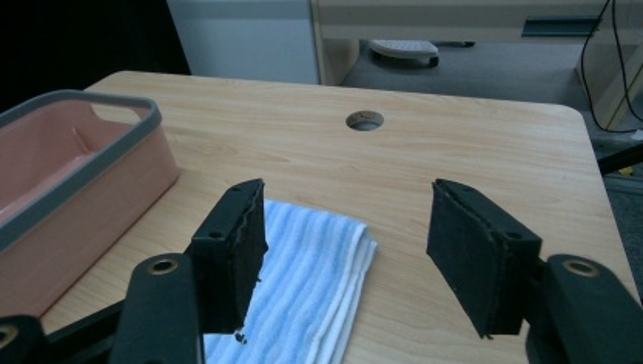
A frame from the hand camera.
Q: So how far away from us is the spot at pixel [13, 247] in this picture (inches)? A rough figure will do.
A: approximately 9 in
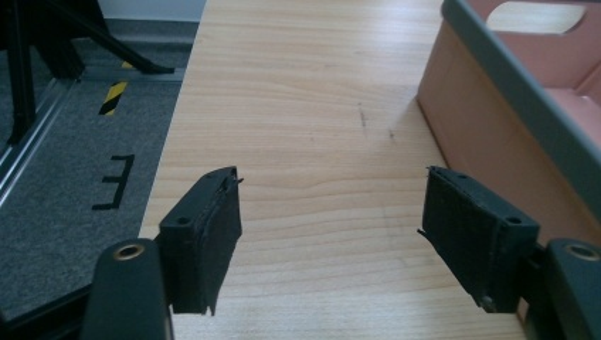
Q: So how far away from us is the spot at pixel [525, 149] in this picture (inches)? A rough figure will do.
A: approximately 6 in
